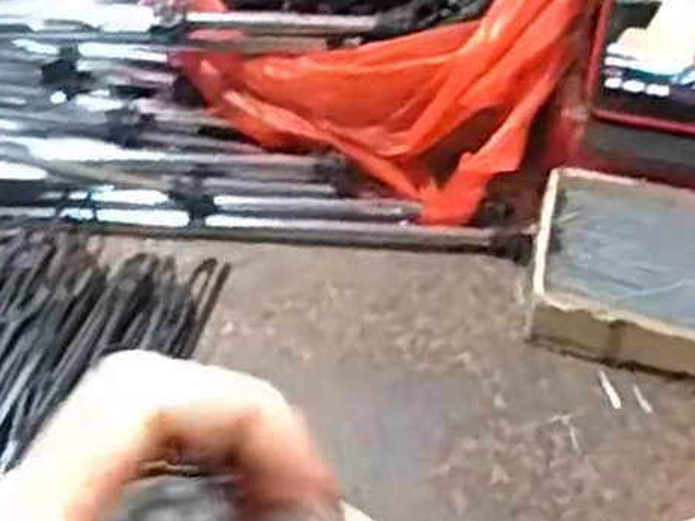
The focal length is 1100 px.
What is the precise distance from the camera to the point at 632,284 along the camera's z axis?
530 mm

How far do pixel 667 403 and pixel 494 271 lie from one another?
0.346ft

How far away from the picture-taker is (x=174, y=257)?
561 mm

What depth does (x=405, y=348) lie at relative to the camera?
1.737 ft

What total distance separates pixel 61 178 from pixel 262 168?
0.345 ft

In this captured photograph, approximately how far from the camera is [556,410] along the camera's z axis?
51.7cm

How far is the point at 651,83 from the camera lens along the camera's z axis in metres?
0.535

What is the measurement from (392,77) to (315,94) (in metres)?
0.040

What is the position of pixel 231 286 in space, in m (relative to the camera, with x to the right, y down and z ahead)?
(-0.057, 0.013, 0.549)

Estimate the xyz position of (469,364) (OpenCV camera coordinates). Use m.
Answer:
(0.058, 0.049, 0.527)

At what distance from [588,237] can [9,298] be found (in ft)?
0.908

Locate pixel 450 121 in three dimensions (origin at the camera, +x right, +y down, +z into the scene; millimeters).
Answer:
(51, -68, 537)

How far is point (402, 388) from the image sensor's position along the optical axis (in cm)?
51.6

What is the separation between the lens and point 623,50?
530mm

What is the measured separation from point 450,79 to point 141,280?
17.8 centimetres

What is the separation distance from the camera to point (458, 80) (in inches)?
20.86

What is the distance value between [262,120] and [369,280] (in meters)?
0.101

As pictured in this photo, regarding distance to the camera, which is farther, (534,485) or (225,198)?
(225,198)

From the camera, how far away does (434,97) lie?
1.752 ft

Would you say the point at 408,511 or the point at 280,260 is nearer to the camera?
the point at 408,511

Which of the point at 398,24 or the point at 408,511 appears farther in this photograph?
the point at 398,24
